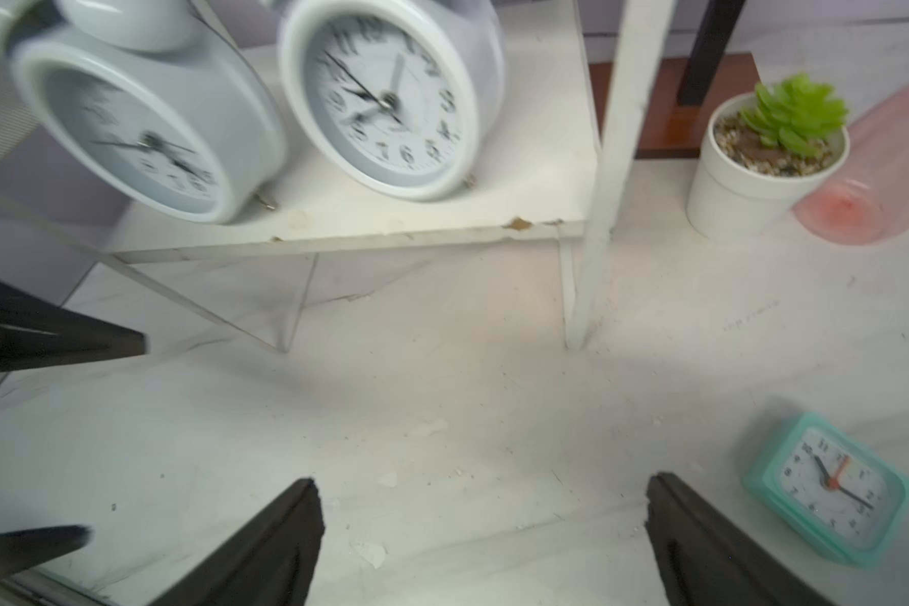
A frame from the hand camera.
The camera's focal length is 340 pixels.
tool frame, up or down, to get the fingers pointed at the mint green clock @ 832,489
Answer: Down.
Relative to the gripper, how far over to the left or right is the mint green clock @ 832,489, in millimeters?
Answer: Right 216mm.
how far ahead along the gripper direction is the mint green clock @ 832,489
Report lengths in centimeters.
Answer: About 8.0cm.
